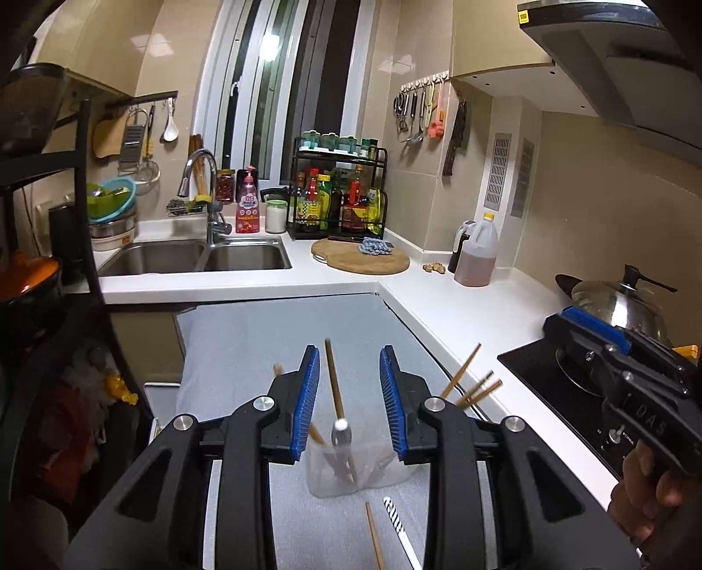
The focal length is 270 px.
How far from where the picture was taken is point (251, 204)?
40.55 inches

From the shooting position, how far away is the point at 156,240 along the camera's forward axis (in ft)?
2.947

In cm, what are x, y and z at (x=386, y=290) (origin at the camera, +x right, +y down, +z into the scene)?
(9.6, 1.5, 74.0)

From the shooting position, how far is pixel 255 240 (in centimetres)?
102.4

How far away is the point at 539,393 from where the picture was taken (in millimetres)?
385

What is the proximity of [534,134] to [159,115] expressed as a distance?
4.919ft

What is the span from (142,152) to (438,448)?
132.5 centimetres

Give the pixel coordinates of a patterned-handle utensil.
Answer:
(397, 521)

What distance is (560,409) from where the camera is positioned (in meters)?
0.343

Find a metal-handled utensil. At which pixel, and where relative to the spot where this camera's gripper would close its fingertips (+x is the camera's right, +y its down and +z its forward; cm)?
(341,431), offset (-0.8, 8.0, 5.7)

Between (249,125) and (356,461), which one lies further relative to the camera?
(249,125)

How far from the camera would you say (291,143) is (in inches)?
44.04

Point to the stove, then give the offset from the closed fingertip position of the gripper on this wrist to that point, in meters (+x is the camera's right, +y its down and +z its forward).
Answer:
(548,376), offset (0.411, 0.158, 0.298)

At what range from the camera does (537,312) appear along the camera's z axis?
713mm

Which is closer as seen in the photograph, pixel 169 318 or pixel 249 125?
pixel 169 318

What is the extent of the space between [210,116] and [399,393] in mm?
1368

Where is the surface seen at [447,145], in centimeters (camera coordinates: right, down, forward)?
(32.0, -46.5, 77.4)

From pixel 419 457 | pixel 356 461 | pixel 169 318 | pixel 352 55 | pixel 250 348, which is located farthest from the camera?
pixel 352 55

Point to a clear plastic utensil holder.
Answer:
[351, 472]

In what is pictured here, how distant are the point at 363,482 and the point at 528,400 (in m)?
0.323

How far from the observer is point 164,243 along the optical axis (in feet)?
2.932

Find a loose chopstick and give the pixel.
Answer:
(375, 537)

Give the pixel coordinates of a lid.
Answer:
(614, 307)
